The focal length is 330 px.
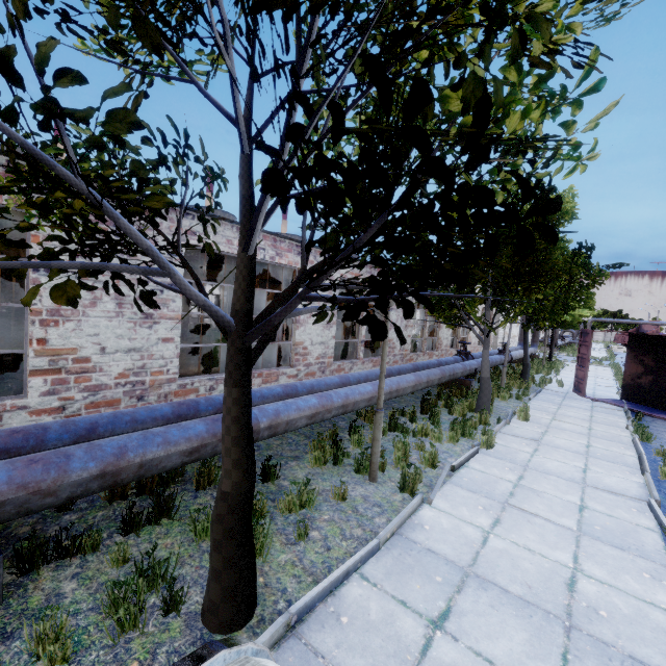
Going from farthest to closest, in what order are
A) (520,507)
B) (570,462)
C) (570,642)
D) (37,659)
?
(570,462)
(520,507)
(570,642)
(37,659)

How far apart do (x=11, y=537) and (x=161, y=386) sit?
364cm

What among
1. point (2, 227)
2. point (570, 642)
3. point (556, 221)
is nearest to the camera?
point (570, 642)

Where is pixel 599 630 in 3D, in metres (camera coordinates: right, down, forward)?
(2.72, 3.03, 3.39)

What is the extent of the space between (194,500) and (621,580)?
5772mm

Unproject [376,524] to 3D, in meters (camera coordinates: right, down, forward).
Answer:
(0.62, 2.77, 4.80)

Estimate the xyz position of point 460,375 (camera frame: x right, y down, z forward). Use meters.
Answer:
(5.02, 1.66, 13.11)

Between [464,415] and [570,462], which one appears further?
[464,415]

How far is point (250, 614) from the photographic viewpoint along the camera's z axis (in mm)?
3178

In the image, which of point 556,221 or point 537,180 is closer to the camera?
point 537,180

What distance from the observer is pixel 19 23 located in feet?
6.10

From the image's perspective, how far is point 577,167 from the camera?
3.00 metres

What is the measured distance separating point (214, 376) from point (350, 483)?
454cm

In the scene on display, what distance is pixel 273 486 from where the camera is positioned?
5609mm

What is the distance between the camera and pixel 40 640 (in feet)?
8.82

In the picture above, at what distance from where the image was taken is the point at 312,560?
159 inches

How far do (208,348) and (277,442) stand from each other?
3.74 meters

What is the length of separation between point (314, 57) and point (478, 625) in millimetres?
5176

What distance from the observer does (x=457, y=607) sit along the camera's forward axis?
353 centimetres

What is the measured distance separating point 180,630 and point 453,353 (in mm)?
21318

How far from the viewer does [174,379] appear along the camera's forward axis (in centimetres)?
762

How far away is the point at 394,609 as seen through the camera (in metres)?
3.45

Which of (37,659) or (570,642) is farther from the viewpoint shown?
(570,642)
